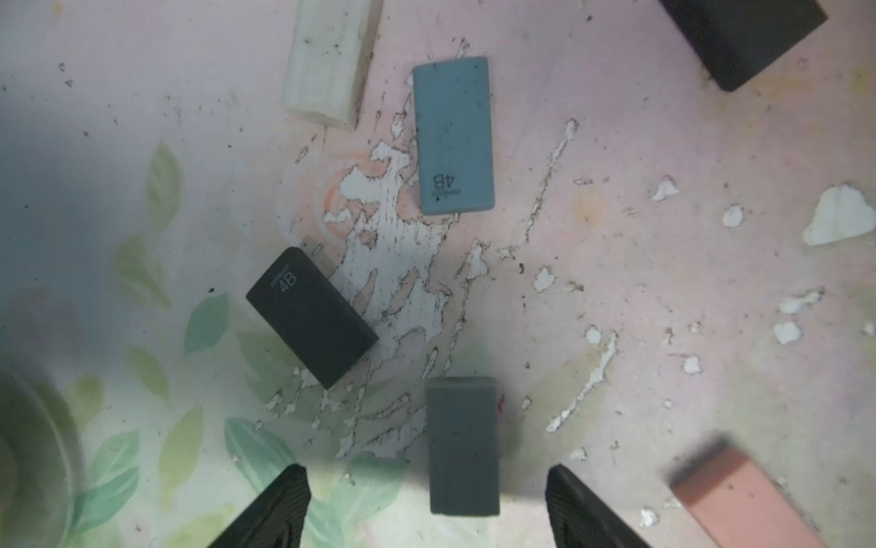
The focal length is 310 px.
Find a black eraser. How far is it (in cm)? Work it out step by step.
Position in the image: (296, 299)
Edges: (269, 268), (353, 364)
Span in pixels = sqrt((353 - 269)^2 + (364 - 268)^2) = 128 px
Real span: about 4.3 cm
Depth = focal length * real span / span in pixels = 310 * 4.3 / 128 = 10.4 cm
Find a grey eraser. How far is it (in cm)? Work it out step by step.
Position in the image: (460, 453)
Edges: (428, 447), (497, 446)
Span in pixels = sqrt((497 - 428)^2 + (447 - 446)^2) = 69 px
Real span: about 2.3 cm
Depth = focal length * real span / span in pixels = 310 * 2.3 / 69 = 10.3 cm
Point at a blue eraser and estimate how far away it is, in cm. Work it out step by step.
Position in the image: (451, 84)
Edges: (417, 138), (491, 134)
Span in pixels = sqrt((491 - 417)^2 + (138 - 134)^2) = 74 px
Real span: about 2.4 cm
Depth = focal length * real span / span in pixels = 310 * 2.4 / 74 = 10.1 cm
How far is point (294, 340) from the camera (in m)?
0.108
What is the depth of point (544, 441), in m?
0.110
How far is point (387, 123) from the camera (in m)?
0.110
